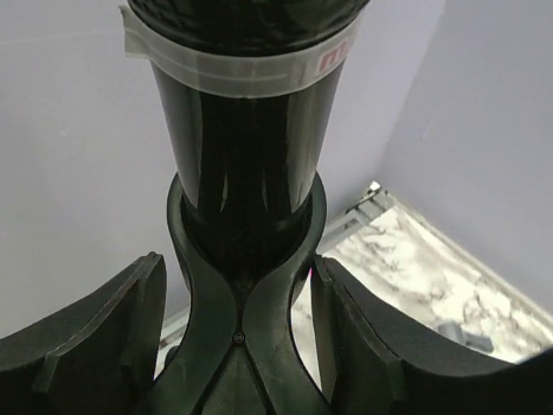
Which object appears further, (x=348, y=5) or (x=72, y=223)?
(x=72, y=223)

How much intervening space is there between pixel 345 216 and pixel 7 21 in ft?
1.545

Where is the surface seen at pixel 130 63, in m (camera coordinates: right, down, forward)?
(-0.085, -0.084, 0.268)

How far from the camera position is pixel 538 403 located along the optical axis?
33 millimetres

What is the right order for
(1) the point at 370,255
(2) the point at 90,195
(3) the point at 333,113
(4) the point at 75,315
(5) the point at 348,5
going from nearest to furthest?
(5) the point at 348,5
(4) the point at 75,315
(2) the point at 90,195
(3) the point at 333,113
(1) the point at 370,255

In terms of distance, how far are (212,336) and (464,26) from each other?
484mm

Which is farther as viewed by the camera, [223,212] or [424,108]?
[424,108]

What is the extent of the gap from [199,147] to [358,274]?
0.470 metres

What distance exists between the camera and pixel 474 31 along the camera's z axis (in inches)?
18.96

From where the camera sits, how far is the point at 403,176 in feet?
2.069

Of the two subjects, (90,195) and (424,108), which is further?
(424,108)

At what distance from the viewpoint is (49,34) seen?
226mm

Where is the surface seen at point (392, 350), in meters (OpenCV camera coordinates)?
(0.019, 0.023, 0.076)

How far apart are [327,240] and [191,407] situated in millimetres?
485

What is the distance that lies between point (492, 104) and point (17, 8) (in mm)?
455

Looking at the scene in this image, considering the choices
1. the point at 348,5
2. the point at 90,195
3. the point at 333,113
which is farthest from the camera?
the point at 333,113

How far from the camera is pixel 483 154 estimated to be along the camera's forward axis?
532 millimetres

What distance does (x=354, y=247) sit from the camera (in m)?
0.566

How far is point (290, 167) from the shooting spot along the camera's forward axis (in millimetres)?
99

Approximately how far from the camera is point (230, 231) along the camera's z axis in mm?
113

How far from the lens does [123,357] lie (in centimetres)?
9.2

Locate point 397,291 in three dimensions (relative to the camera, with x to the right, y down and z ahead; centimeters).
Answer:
(13.7, 9.5, 53.2)

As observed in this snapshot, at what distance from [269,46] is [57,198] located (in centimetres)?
26.6
